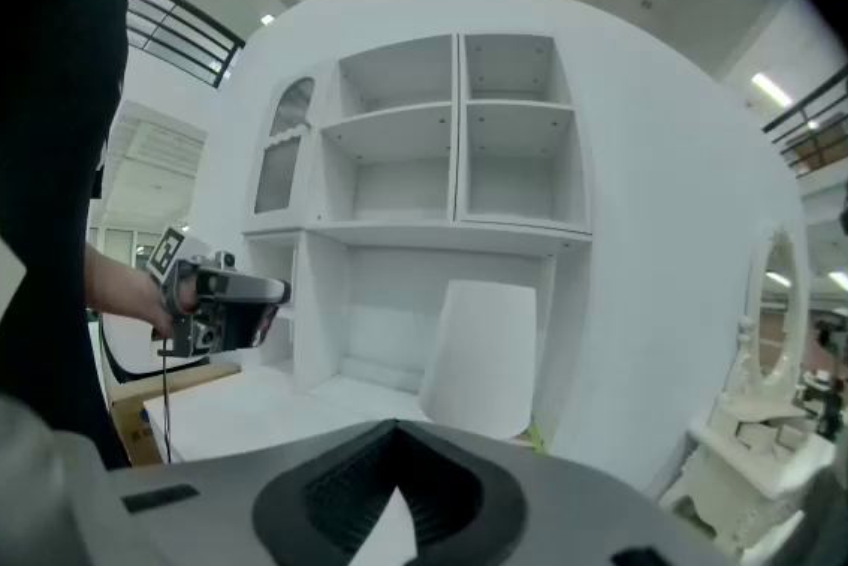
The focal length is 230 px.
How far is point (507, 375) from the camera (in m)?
0.23
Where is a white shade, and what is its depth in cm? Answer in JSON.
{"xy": [477, 387], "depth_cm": 23.5}
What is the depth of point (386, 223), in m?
0.51
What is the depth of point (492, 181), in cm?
64.8
